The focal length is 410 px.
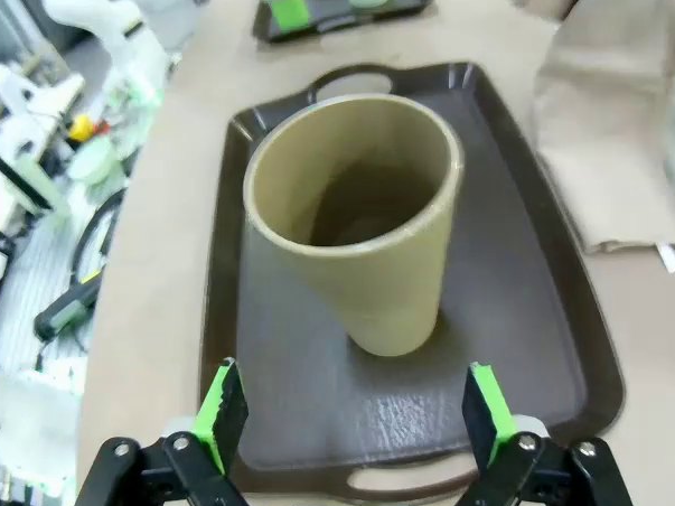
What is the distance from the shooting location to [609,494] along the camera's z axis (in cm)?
6.6

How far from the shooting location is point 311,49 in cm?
52.3

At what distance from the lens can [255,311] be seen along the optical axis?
32.2cm

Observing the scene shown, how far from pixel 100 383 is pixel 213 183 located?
239 mm

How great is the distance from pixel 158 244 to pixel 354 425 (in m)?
0.274

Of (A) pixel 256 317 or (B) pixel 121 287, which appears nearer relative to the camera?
(A) pixel 256 317

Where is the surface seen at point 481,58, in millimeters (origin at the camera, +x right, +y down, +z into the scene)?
(172, -234, 429)

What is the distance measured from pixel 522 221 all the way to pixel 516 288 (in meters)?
0.060

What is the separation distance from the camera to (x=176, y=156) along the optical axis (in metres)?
0.470

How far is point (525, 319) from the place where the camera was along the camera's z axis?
0.865 ft

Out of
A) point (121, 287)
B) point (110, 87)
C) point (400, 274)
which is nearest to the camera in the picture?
point (400, 274)

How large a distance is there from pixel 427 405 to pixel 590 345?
0.120 m

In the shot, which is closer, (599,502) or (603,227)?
(599,502)

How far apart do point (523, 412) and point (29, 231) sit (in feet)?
2.909

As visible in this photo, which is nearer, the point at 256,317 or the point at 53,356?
the point at 256,317

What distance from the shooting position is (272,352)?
30.0cm

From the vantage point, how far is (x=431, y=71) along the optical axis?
1.324 ft

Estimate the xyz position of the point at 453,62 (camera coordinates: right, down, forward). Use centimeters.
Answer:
(12.5, -20.7, 39.5)

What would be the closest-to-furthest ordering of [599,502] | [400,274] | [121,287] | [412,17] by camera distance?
[599,502]
[400,274]
[121,287]
[412,17]

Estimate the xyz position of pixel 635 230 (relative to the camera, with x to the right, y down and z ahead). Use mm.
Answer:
(247, -20, 274)

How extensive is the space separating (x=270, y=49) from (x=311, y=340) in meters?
0.458

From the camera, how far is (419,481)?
0.224m

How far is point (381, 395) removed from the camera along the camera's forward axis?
26.4 centimetres
